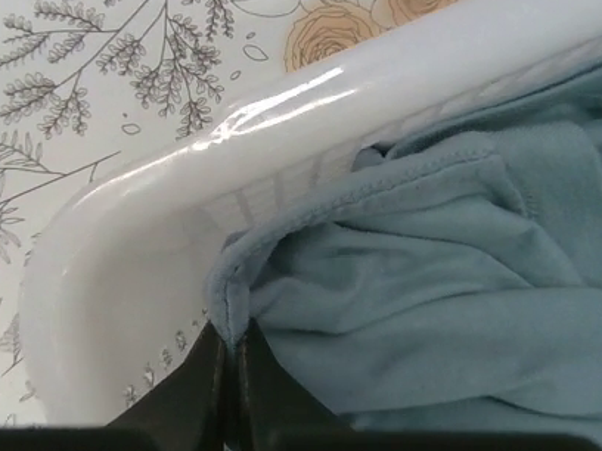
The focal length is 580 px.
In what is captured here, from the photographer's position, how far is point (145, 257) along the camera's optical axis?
0.484ft

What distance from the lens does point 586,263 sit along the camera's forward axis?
190mm

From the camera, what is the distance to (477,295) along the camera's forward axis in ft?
0.60

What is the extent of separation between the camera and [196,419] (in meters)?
0.08

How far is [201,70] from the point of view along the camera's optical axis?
22.5cm

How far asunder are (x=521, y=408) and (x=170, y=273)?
0.11 metres

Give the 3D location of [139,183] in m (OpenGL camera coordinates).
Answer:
(-0.036, 0.009, -0.125)

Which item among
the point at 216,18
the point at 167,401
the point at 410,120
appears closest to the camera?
the point at 167,401

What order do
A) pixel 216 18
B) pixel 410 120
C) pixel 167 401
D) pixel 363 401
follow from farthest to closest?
pixel 216 18 > pixel 363 401 > pixel 410 120 > pixel 167 401

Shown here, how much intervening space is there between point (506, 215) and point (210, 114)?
0.376ft

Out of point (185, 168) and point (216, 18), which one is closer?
point (185, 168)

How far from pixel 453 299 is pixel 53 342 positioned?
4.58 inches

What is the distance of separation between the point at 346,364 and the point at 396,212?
0.05m

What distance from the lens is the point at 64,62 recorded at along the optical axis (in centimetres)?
21.8

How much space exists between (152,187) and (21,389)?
151 millimetres

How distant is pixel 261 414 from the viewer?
3.27 inches

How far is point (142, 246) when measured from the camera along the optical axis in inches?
5.58

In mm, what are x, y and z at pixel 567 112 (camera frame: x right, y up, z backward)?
(81, 34, -189)

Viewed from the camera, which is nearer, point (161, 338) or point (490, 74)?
point (490, 74)

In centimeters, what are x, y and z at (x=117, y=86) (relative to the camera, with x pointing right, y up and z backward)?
(-7.1, 5.4, -22.1)

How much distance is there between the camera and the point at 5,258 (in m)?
0.22

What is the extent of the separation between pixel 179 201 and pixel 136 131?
10.7 cm

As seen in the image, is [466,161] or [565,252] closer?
[466,161]
